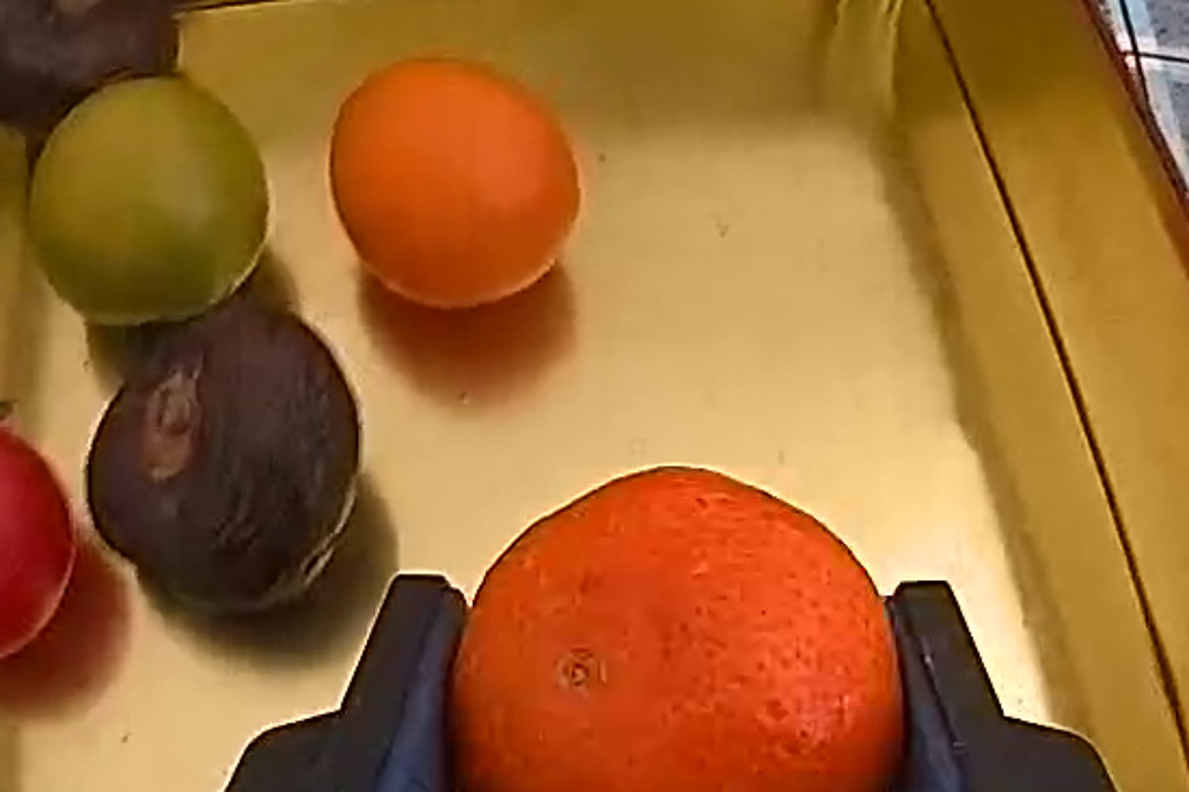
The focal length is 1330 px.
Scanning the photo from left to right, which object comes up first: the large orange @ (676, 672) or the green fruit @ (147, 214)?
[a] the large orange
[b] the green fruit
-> [b]
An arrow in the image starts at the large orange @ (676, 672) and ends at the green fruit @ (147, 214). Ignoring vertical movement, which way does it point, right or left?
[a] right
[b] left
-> [b]
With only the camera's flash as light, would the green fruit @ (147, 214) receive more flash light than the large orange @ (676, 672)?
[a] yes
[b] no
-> [b]
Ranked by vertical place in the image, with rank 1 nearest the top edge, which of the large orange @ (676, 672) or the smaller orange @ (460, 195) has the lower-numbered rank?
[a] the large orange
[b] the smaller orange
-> [b]
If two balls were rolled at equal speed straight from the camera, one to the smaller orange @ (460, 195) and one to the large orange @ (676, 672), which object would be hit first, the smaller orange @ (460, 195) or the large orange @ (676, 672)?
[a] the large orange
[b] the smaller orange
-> [a]
